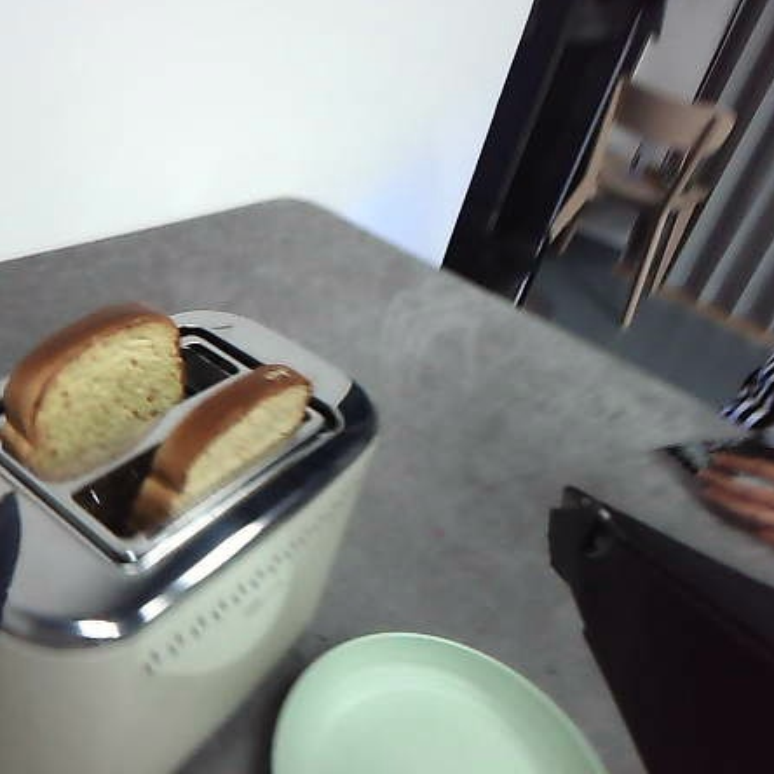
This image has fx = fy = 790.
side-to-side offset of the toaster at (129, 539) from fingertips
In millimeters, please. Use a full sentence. To line the gripper up with the toaster at (129, 539), it needs to move 68 millimeters left.
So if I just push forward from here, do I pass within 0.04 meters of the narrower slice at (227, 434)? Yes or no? no
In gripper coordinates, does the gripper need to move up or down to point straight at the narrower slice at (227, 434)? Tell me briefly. It's down.
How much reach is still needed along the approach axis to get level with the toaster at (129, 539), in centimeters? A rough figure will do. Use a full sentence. Ignoring sideways offset, the toaster at (129, 539) is ahead of the fingertips along the approach axis by 17 centimeters.
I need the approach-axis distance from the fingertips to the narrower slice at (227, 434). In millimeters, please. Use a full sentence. The narrower slice at (227, 434) lies ahead of the gripper tips, along the gripper axis, by 204 millimeters.
